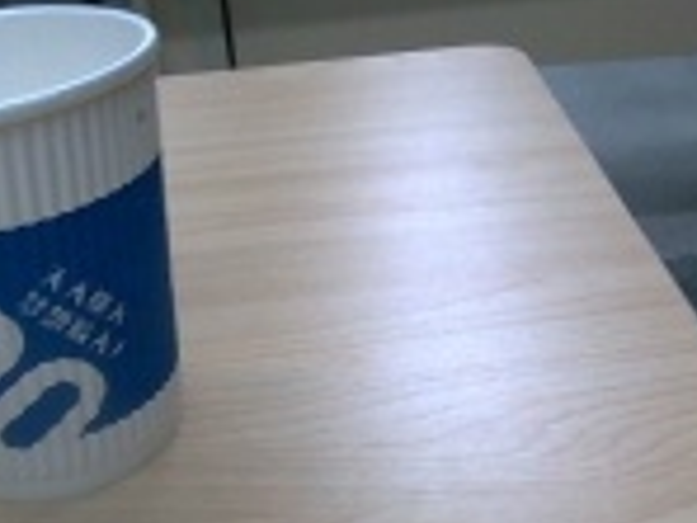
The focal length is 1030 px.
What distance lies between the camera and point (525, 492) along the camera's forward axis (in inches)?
8.55

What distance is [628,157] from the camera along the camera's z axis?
2.15 metres

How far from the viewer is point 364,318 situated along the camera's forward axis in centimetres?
29.2

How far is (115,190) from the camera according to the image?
0.669 ft

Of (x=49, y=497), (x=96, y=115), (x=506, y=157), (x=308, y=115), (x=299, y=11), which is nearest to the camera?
(x=96, y=115)

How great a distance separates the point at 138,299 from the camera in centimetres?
21.8

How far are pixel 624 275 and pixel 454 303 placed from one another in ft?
0.17

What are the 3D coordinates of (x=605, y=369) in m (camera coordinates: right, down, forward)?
(0.065, 0.028, 0.257)

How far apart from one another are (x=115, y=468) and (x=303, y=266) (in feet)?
0.36

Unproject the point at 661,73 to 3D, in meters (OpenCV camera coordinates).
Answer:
(0.786, -0.468, 2.610)

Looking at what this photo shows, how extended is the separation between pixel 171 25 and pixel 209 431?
1408 millimetres

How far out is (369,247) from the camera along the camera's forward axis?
0.33 metres

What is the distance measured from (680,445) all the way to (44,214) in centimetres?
14.5

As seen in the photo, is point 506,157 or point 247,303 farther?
point 506,157

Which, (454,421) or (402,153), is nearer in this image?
(454,421)

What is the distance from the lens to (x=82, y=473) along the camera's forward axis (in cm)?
22.7

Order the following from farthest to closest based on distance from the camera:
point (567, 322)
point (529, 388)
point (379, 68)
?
point (379, 68), point (567, 322), point (529, 388)

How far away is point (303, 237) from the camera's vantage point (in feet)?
1.12

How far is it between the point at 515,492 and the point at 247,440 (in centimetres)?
6.6

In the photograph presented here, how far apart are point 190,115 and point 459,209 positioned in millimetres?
162

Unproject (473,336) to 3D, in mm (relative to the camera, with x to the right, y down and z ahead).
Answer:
(34, 21, 278)

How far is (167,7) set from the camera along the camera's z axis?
1568mm

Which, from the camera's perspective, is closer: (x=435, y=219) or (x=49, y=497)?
(x=49, y=497)
